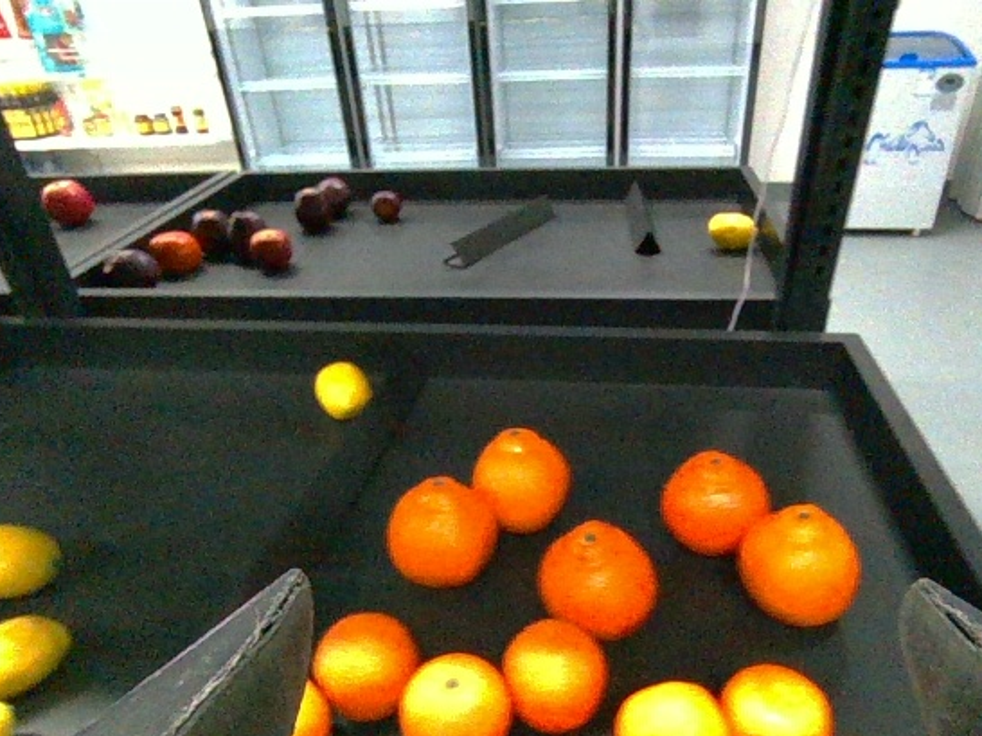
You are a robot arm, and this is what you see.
[request] Does the lemon measure less than 5 centimetres from side to side? (yes/no)
[reply] No
